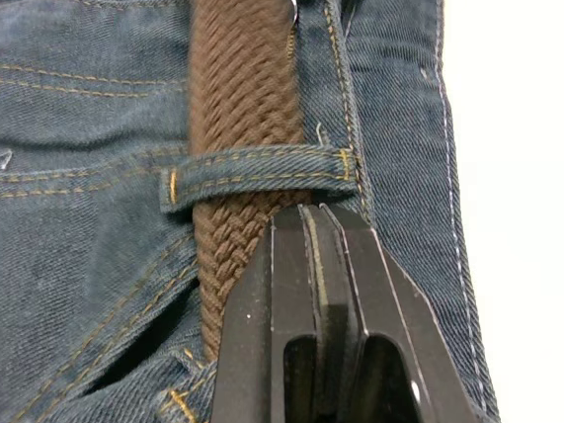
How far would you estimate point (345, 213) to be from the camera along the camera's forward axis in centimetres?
8.1

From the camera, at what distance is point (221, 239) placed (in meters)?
0.090

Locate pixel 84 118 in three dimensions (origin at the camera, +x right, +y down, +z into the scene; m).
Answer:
(-0.069, -0.032, 0.135)

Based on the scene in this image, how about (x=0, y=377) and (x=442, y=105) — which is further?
(x=442, y=105)

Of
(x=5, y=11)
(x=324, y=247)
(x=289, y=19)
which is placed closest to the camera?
(x=324, y=247)

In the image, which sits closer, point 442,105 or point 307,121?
point 307,121

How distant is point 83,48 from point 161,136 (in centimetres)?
5.6

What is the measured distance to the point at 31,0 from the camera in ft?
0.522

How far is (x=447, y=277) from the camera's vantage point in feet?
0.328

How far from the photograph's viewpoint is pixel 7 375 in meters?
0.095

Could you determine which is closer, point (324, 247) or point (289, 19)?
point (324, 247)

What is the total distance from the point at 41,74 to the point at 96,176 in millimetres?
53

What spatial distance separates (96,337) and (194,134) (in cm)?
5.6

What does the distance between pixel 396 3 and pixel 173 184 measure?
0.116m

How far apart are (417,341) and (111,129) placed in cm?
11.6

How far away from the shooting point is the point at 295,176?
0.297 ft

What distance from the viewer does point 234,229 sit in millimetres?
90

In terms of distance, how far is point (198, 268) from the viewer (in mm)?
94

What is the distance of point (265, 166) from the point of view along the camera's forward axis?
3.58 inches

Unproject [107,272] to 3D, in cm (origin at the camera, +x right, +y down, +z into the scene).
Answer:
(-4.6, 1.6, 10.1)

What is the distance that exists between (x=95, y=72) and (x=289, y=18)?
0.077 metres

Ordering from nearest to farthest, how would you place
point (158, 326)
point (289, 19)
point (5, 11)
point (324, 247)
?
point (324, 247) → point (158, 326) → point (289, 19) → point (5, 11)

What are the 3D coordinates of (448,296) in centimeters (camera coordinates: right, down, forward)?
(4.2, 2.2, 9.7)
